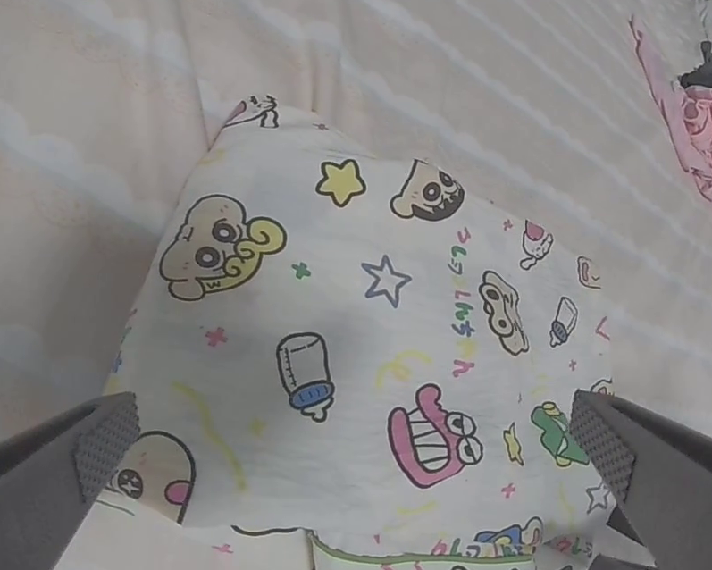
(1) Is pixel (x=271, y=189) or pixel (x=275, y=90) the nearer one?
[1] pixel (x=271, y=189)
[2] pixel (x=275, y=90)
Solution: [1] pixel (x=271, y=189)
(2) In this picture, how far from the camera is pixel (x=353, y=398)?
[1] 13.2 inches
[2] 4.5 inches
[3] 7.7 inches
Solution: [3] 7.7 inches
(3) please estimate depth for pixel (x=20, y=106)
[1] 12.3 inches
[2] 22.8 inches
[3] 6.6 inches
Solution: [3] 6.6 inches
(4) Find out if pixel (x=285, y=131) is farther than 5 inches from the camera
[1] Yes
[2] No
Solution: [1] Yes
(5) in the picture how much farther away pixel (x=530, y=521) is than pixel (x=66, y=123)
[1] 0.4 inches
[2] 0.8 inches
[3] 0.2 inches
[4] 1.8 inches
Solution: [4] 1.8 inches
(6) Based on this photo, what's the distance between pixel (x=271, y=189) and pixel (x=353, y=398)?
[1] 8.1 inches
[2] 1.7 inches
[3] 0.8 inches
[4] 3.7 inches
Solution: [4] 3.7 inches
